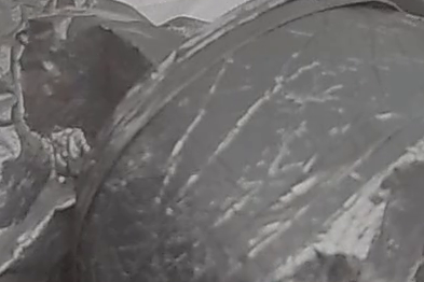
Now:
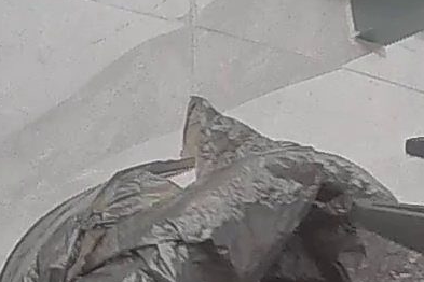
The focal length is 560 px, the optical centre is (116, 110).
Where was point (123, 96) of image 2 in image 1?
out of view
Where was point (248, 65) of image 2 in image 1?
out of view
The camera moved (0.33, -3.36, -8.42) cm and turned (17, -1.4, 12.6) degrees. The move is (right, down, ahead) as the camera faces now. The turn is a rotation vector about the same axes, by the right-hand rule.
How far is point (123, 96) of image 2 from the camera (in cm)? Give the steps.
Match in image 1: out of view, so can't triangulate
Depth by eye ≈ 50.6 cm
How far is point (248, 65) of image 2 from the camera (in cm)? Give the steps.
Match in image 1: out of view, so can't triangulate
Depth by eye ≈ 59.2 cm
